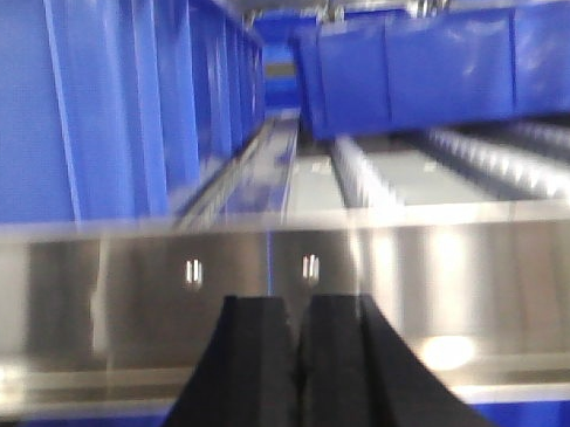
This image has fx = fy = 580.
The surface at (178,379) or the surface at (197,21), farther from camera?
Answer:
The surface at (197,21).
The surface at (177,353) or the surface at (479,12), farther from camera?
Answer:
The surface at (479,12).
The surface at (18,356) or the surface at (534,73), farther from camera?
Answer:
The surface at (534,73).
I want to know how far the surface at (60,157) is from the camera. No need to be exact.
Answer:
0.27 meters.
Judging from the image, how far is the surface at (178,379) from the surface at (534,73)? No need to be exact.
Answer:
0.74 meters.
